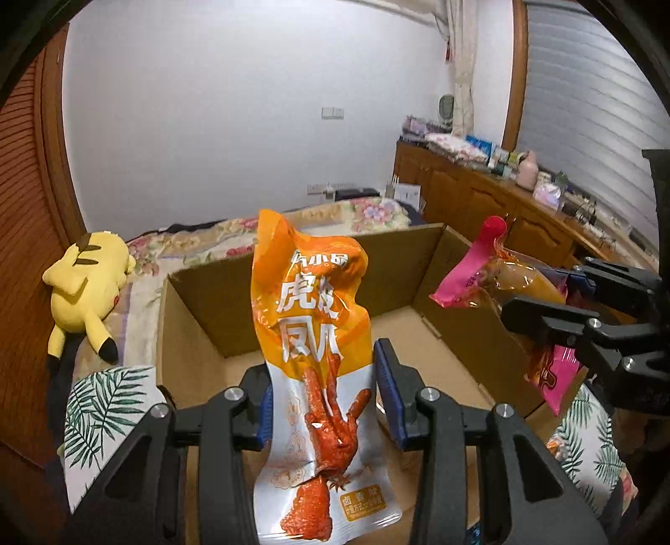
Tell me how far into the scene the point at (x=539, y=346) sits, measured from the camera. 94 millimetres
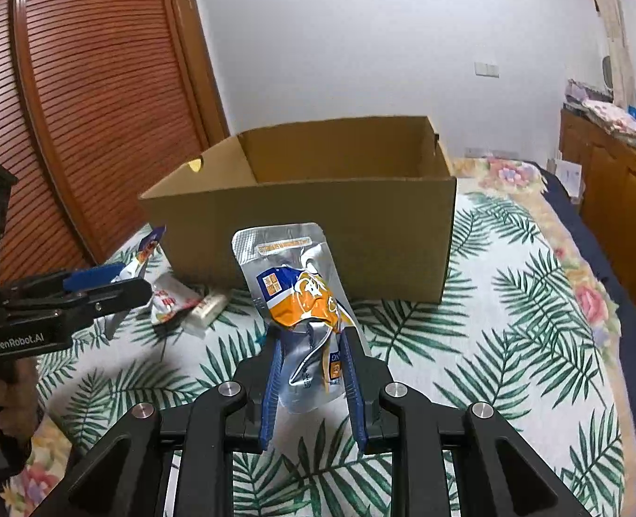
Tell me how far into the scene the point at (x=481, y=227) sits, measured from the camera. 331 millimetres
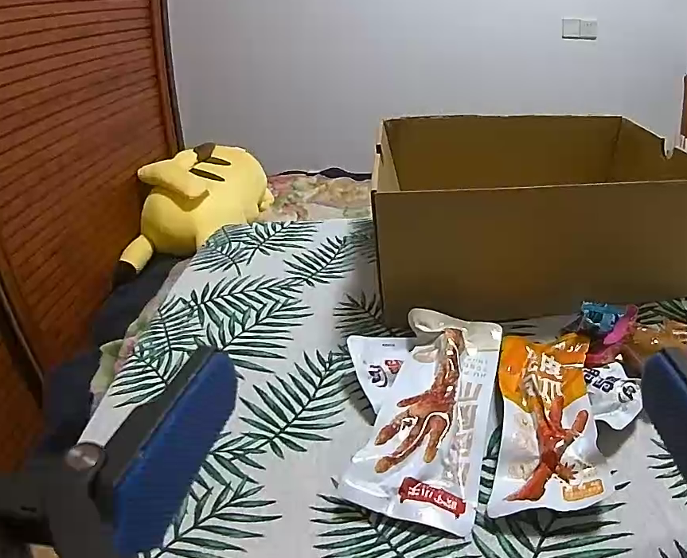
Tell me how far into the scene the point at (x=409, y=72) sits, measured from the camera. 1992 millimetres
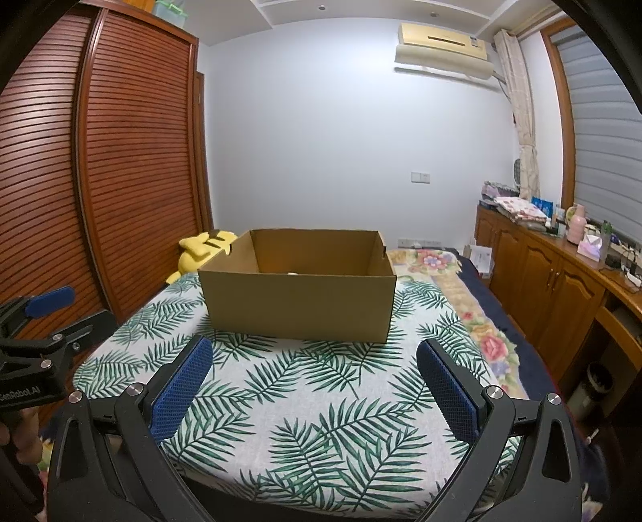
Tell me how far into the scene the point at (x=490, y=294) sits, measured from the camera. 966 millimetres
